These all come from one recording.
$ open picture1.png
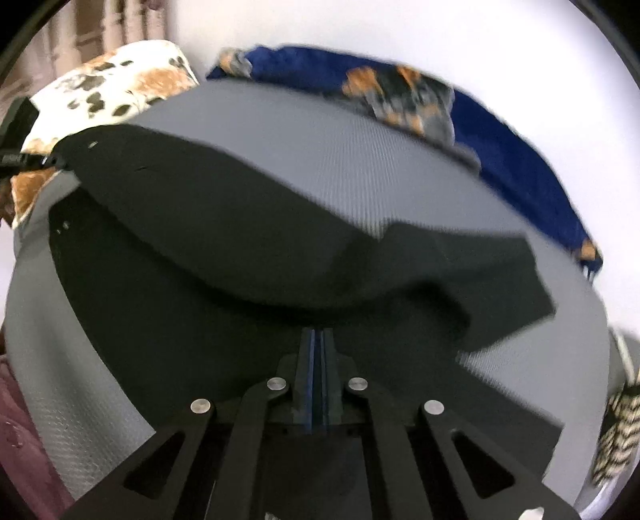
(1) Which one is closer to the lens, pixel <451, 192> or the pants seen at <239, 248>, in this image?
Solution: pants seen at <239, 248>
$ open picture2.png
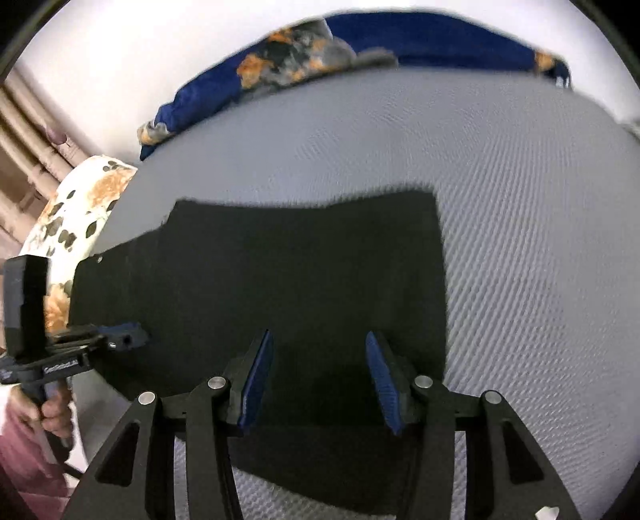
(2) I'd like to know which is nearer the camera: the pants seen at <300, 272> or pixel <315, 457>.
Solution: pixel <315, 457>
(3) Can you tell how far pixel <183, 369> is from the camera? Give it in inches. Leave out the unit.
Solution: 6.5
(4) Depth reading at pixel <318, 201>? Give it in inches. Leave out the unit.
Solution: 8.3
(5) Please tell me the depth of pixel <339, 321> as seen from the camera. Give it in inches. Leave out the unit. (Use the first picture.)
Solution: 7.6
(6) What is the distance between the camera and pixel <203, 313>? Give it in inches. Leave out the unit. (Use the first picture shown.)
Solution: 7.3
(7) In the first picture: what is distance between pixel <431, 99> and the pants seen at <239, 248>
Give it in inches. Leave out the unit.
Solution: 15.2
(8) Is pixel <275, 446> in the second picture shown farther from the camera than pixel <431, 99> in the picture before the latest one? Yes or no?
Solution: no
